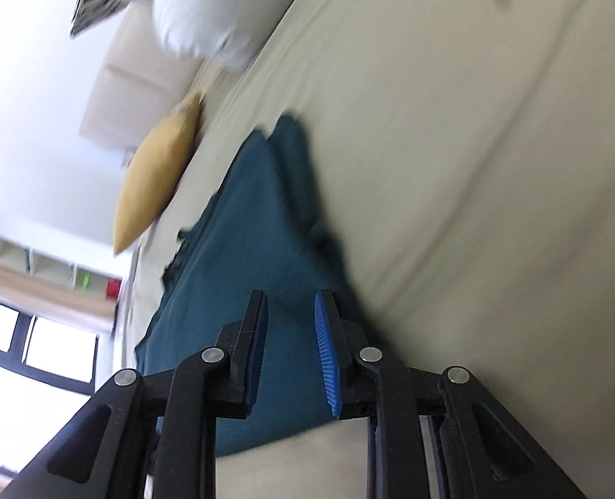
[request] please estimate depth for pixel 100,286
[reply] 2340 mm
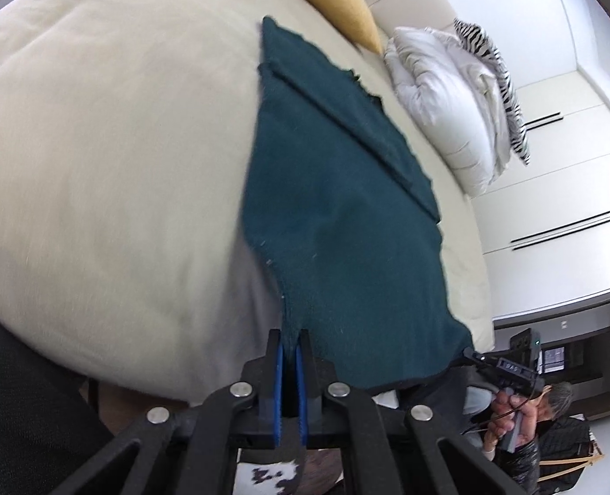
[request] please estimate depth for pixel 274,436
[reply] 67 mm
